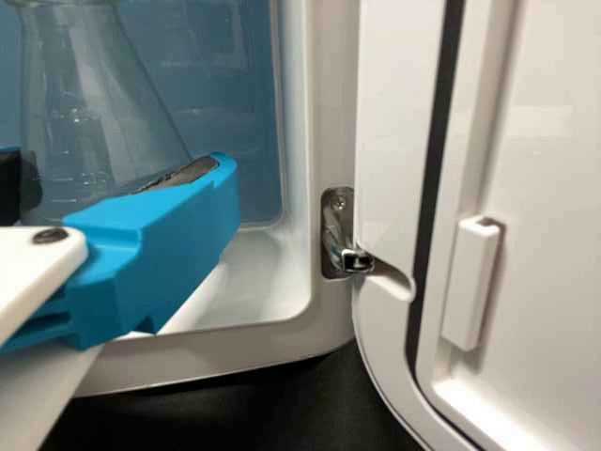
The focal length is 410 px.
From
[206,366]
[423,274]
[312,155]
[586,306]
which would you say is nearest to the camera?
[586,306]

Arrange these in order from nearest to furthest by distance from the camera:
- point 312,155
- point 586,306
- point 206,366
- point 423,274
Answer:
point 586,306, point 423,274, point 312,155, point 206,366

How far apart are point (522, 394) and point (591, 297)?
0.103ft

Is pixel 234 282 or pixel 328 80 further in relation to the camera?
pixel 234 282

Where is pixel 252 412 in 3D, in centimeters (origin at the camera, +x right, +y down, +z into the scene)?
(-1.6, 6.7, 14.8)

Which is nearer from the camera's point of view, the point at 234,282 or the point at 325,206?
the point at 325,206

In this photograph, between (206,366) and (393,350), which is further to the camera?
(206,366)

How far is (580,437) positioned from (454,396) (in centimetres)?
3.1

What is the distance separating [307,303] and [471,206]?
7.8cm

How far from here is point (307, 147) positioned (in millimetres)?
130

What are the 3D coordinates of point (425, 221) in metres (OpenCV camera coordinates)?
(0.032, -0.001, 0.102)

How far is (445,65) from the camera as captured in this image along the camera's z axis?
87 millimetres

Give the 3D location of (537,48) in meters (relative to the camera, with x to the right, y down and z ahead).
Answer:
(0.043, -0.032, 0.075)

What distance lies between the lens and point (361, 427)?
13.7cm

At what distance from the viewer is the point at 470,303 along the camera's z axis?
0.316 feet

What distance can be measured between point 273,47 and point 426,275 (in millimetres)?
128

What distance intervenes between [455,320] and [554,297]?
2.4 centimetres

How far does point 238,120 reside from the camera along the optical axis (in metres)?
0.195

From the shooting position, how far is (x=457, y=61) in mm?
84

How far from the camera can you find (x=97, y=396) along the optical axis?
6.27 inches

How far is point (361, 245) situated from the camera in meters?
0.129

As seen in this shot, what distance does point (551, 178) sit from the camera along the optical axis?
0.078m

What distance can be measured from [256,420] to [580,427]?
99mm
